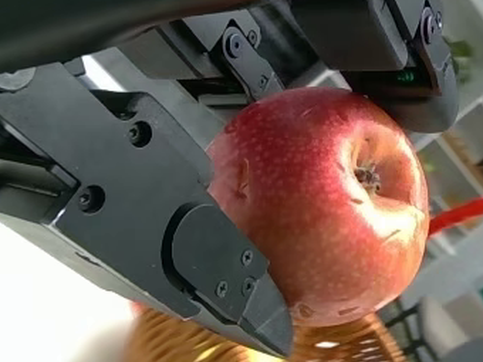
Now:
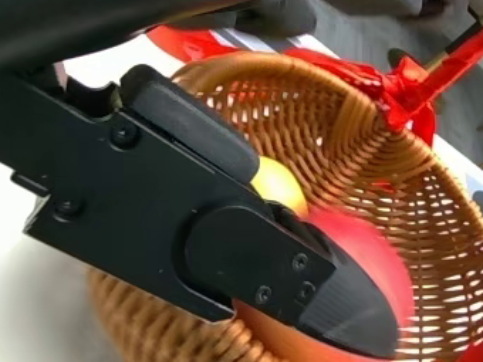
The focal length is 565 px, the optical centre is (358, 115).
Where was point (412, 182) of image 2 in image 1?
[353, 344]
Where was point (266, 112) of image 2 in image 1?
hidden
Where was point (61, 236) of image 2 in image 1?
on the gripper
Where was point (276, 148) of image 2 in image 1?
hidden
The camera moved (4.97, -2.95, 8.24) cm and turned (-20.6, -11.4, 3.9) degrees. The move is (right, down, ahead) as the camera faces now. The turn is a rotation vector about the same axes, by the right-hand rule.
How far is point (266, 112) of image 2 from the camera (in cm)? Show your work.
In image 1: hidden, so can't triangulate
Depth: about 26.2 cm
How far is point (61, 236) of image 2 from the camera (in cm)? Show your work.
In image 1: it moves with the camera, so can't triangulate
Depth: about 8.2 cm
